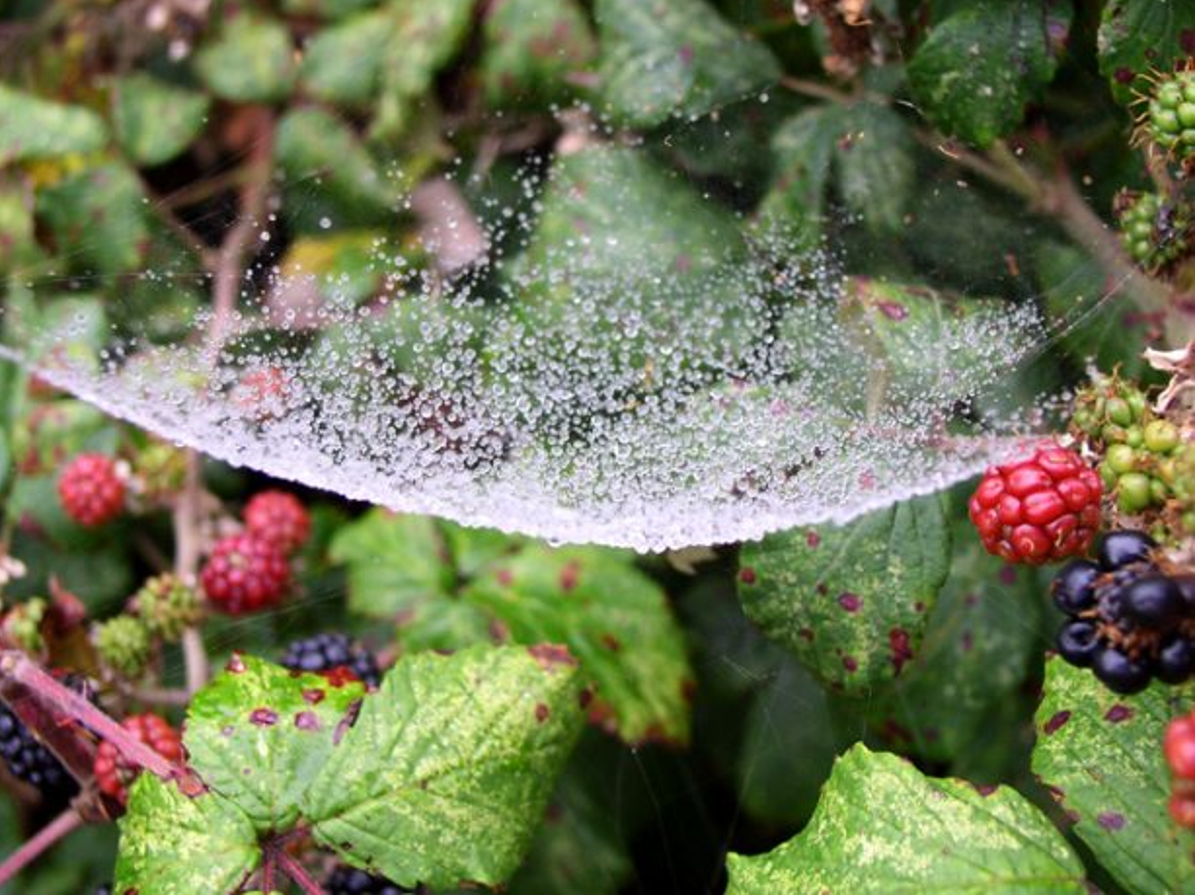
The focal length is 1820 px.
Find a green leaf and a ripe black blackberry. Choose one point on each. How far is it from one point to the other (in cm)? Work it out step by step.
Green leaf: pixel (451, 765), depth ≈ 23.7 cm
Ripe black blackberry: pixel (1125, 617), depth ≈ 19.6 cm
Difference in the image plane ≈ 7.8 cm
Depth difference = 23.7 − 19.6 = 4.1 cm
Straight-line distance = √(difference in the image plane² + depth difference²) = √(7.8² + 4.1²) = 8.8 cm
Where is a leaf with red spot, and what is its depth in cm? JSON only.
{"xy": [599, 632], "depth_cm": 28.0}
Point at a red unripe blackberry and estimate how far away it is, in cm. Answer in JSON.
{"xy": [1038, 505], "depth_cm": 21.8}
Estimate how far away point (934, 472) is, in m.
0.25
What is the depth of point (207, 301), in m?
0.27
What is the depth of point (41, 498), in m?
0.31
